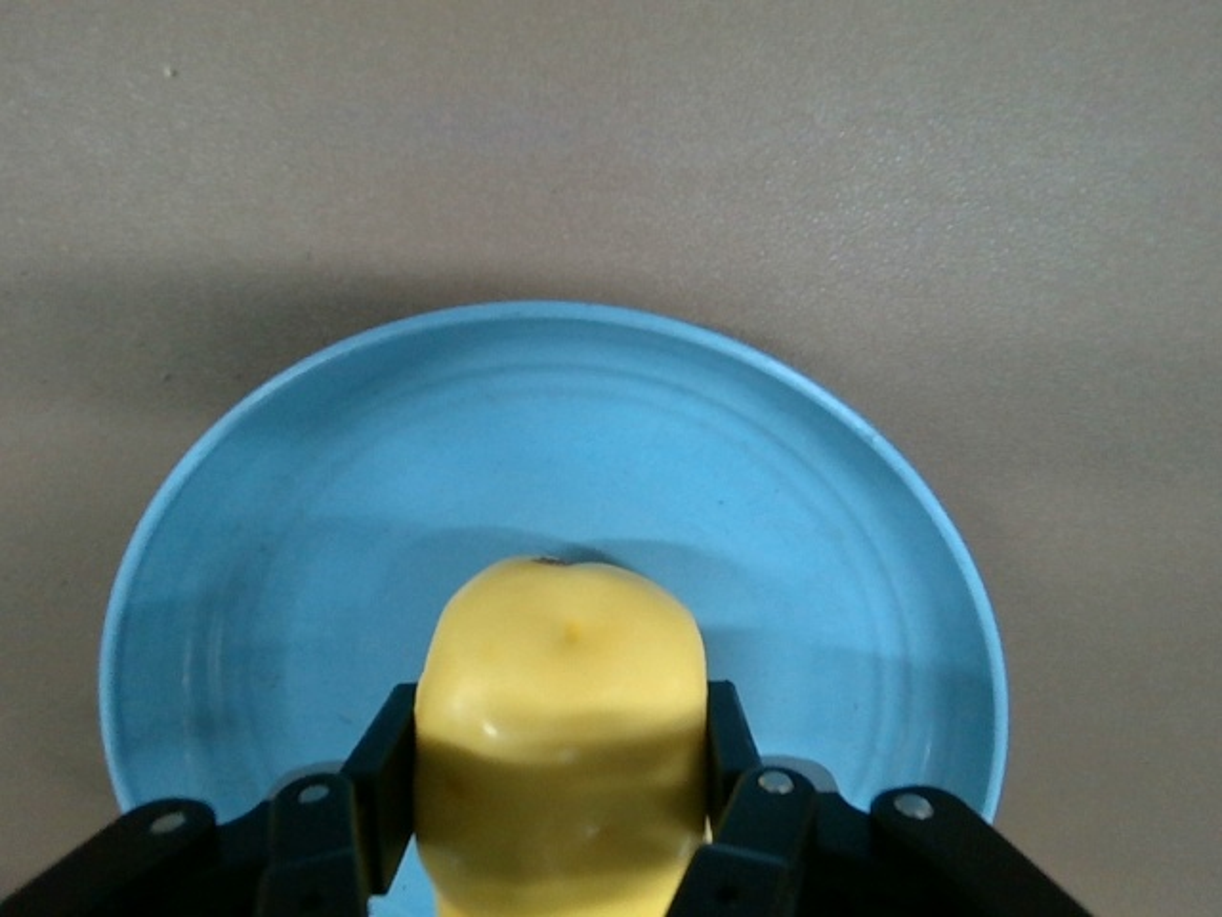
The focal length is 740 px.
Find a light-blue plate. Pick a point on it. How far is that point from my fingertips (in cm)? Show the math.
Where the fingertips would meet: at (567, 730), depth ≈ 16.4 cm
Light-blue plate: at (451, 440), depth ≈ 15.8 cm
Ahead = object depth − fingertip depth = 15.8 − 16.4 = -0.6 cm
Right of the fingertips ≈ -2.4 cm
Down from the fingertips ≈ -6.4 cm
Straight-line distance = √(ahead² + right² + down²) = √((-0.6)² + (-2.4)² + (-6.4)²) = 6.9 cm
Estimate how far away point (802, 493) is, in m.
0.154
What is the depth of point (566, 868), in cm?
12.5
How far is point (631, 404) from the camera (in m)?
0.153
